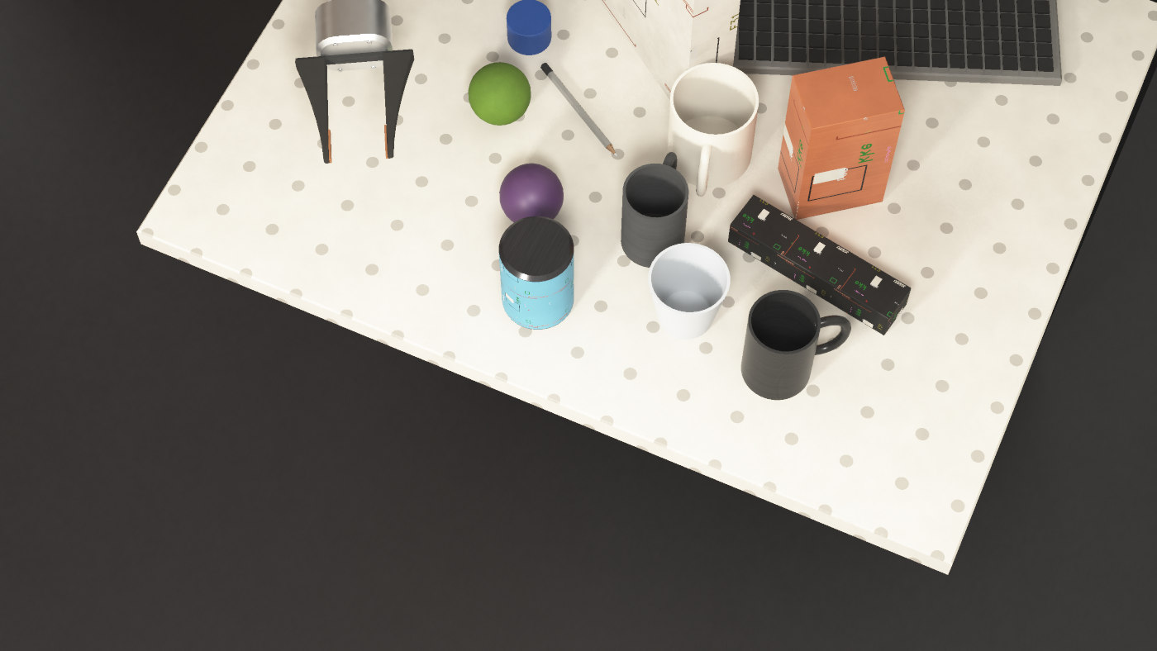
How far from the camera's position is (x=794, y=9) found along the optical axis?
2.359m

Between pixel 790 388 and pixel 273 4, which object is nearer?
pixel 790 388

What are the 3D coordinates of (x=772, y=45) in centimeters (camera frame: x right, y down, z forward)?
(21.0, -30.5, 234.1)

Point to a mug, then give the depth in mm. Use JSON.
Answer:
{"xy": [712, 112], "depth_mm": 2305}

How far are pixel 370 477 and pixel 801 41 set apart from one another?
3.639 ft

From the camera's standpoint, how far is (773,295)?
82.78 inches

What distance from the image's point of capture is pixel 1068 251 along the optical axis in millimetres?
2239

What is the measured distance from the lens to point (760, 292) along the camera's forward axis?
2.216 meters

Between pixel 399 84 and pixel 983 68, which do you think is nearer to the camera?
pixel 399 84

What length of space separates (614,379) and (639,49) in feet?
1.290

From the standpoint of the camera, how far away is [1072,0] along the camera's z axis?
2386mm

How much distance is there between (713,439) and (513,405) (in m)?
1.086

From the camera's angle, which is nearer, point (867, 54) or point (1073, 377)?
point (867, 54)

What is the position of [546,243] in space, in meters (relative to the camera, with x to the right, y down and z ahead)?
(-0.031, -0.081, 2.116)

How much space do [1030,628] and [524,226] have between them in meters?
1.262

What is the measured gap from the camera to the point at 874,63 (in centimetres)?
213.5

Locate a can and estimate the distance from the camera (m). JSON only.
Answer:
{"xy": [537, 272], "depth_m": 2.101}

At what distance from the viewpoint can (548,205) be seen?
2.205 m

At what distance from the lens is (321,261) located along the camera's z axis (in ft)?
7.325
